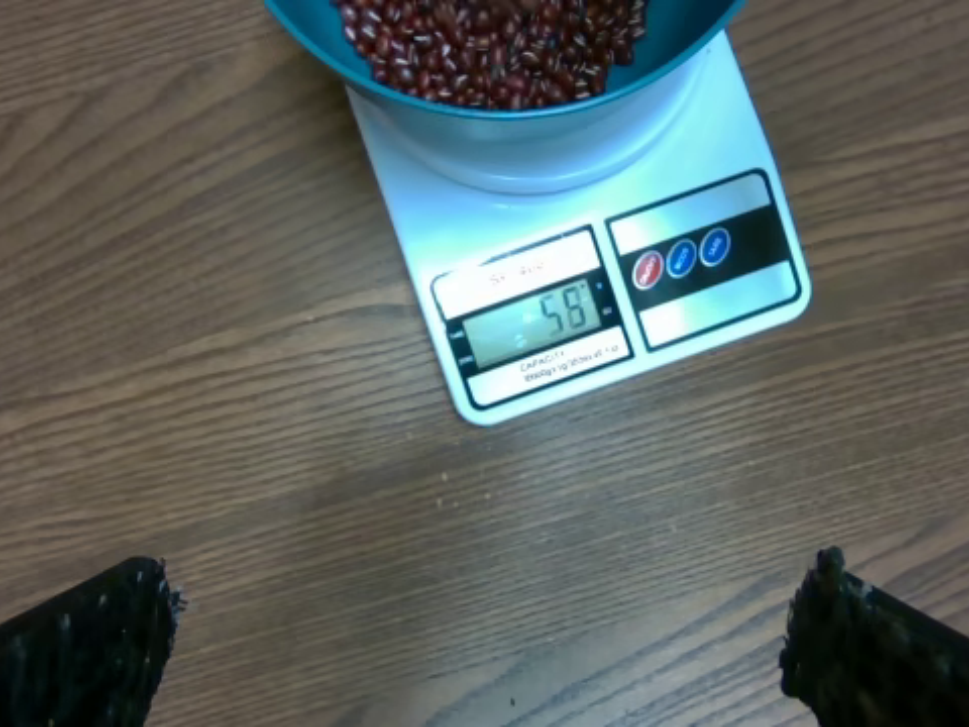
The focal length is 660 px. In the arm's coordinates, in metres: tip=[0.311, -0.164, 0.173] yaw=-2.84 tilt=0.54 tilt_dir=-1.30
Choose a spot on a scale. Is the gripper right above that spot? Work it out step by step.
Scale: at (693, 172)
Where the gripper would land: (483, 484)
Error right in the image ≈ 0.083 m
Error up in the image ≈ 0.124 m
Image right, in the arm's axes = (cos(yaw), sin(yaw)) = (cos(-2.84), sin(-2.84)) = (-0.955, -0.297)
Image up, in the arm's axes = (-sin(yaw), cos(yaw)) = (0.297, -0.955)
Move = error right × image right + error up × image up = 0.083 × (-0.955, -0.297) + 0.124 × (0.297, -0.955) = (-0.042, -0.143) m
Goal = tip + move = (0.311, -0.164) + (-0.042, -0.143) = (0.269, -0.307) m
Distance to move = √((-0.042)² + (-0.143)²) = 0.149 m
Lined up (within 0.02 m)? 0.149 ≥ 0.02, so no
